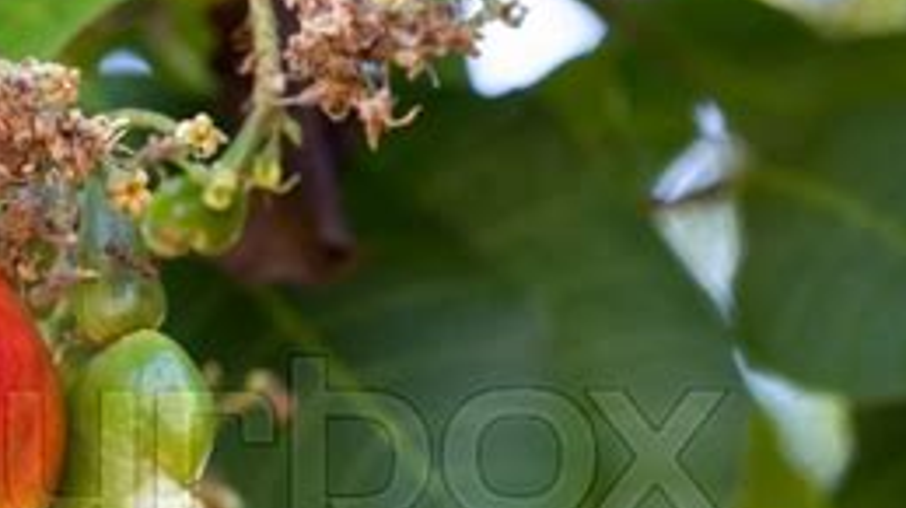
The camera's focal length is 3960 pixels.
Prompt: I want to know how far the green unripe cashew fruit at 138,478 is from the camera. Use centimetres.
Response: 46.5

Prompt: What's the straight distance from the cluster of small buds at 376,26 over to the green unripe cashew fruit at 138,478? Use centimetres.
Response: 6.0

